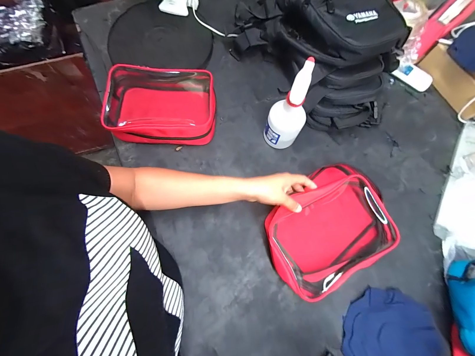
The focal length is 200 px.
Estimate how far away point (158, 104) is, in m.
0.447
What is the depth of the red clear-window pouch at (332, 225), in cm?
41.2
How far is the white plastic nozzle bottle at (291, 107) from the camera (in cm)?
42.8
